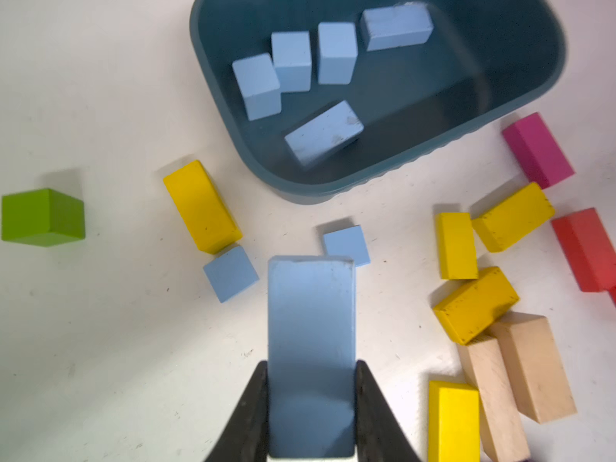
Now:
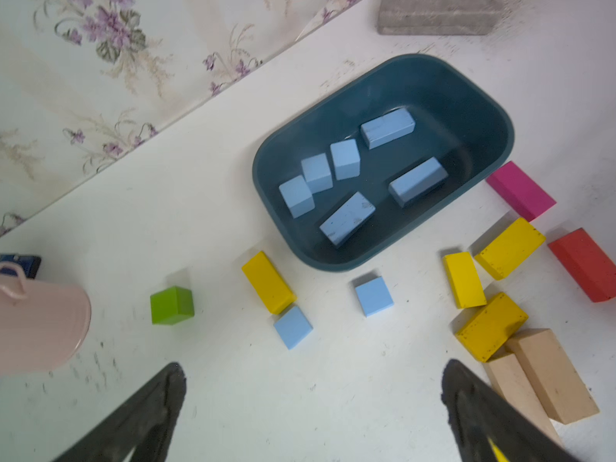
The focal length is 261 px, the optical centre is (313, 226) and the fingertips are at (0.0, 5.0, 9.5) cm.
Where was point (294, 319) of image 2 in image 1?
[234, 264]
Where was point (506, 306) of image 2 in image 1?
[499, 283]
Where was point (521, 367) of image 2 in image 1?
[502, 354]
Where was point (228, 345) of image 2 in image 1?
[134, 286]
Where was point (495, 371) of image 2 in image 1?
[472, 356]
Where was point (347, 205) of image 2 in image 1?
[327, 116]
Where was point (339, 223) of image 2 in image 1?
[312, 137]
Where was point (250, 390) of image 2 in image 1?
[160, 349]
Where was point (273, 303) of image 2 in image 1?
[206, 237]
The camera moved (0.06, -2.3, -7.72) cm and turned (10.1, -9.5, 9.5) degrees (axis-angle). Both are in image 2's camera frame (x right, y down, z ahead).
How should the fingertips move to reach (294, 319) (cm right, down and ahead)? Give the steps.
In image 1: (234, 264)
Lens distortion: small
Without the rotation = (234, 264) rotated by (-10.1, 9.5, -9.5) degrees = (288, 320)
Disparity in x = 288 − 294 = -6 px, too small to triangulate
Depth by eye ≈ 26.4 cm
Right of the camera ≈ -1.9 cm
Down from the camera ≈ 8.8 cm
Offset = (right, down, depth) − fingertips = (-1.9, 8.8, 26.4) − (0.0, 5.0, 9.5) = (-1.9, 3.8, 16.9) cm
Between the fingers? no
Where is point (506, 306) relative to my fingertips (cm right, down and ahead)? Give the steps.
In image 1: (499, 283)
Lens distortion: small
Without the rotation = (499, 283) rotated by (-10.1, 9.5, -9.5) degrees = (599, 304)
Disparity in x = 599 − 506 = 93 px
Pixels from centre = 599 − 313 = 286 px
Depth = (focal length × move right − pixels from centre × move ahead) ÷ disparity = (261 × 0.06 − 286 × (-7.72)) ÷ 93 = (15.66 − (-2207.92)) ÷ 93 = 2223.58 ÷ 93 = 23.9 cm
Right of the camera ≈ 17.7 cm
Down from the camera ≈ 6.9 cm
Offset = (right, down, depth) − fingertips = (17.7, 6.9, 23.9) − (0.0, 5.0, 9.5) = (17.7, 1.9, 14.4) cm
Between the fingers? no
